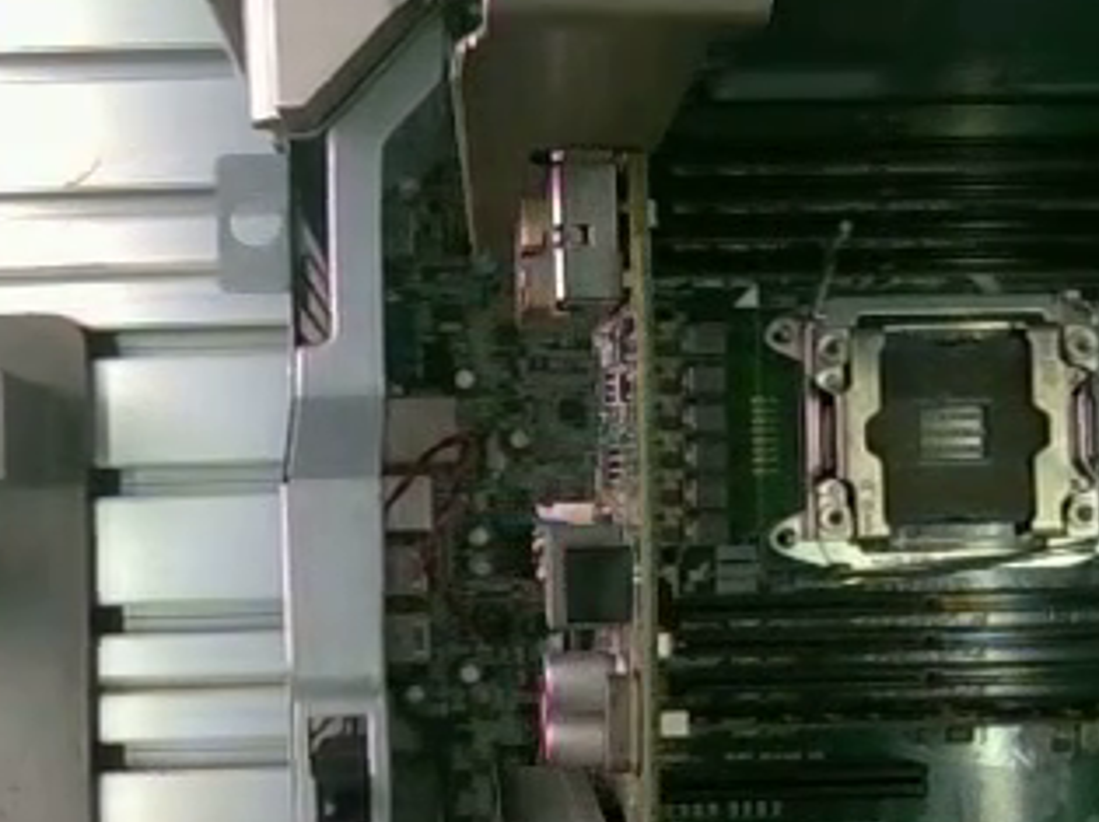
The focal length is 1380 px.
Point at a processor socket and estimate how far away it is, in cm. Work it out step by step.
Location: (957, 400)
Opposite edges: (949, 297), (954, 563)
Size in pixels = √((954 - 949)² + (563 - 297)²) = 266 px
Real size ≈ 7.3 cm
Depth = focal length · real size / size in pixels = 1380 · 7.3 / 266 = 37.9 cm
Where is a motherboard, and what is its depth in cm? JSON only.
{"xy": [1037, 417], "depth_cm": 37.9}
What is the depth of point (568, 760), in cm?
15.2
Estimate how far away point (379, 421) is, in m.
0.24
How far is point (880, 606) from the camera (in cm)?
38.1
